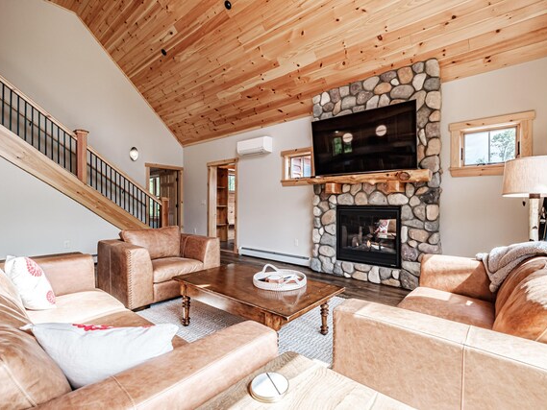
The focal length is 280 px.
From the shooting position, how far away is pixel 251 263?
4922 mm

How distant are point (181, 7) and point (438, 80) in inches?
142

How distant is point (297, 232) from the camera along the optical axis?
4.79 m

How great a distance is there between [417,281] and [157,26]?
5.42m

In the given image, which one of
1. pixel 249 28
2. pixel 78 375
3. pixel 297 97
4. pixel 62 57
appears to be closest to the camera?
pixel 78 375

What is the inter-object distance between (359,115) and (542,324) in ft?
10.9

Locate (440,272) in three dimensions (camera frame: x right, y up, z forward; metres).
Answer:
(1.24, -0.50, 2.00)

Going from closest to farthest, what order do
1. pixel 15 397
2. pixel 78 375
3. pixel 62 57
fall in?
1. pixel 15 397
2. pixel 78 375
3. pixel 62 57

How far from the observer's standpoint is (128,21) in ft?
15.7

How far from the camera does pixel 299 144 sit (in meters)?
4.77

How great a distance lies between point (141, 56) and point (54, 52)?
170 centimetres

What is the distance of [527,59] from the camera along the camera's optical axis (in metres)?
2.77

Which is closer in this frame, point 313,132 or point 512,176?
point 512,176

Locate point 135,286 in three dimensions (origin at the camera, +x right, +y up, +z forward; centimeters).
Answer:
(-131, -78, 266)

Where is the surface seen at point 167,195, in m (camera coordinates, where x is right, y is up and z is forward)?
(-2.93, 0.27, 7.76)

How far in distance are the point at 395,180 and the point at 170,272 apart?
285cm

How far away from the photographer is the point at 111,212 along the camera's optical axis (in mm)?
5208

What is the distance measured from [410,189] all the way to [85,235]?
17.6ft

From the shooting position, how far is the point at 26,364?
61 cm

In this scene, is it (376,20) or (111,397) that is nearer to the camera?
(111,397)

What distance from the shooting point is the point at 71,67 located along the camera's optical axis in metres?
5.62

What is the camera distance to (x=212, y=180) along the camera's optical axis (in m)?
6.60

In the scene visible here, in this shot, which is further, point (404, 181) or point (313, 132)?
point (313, 132)
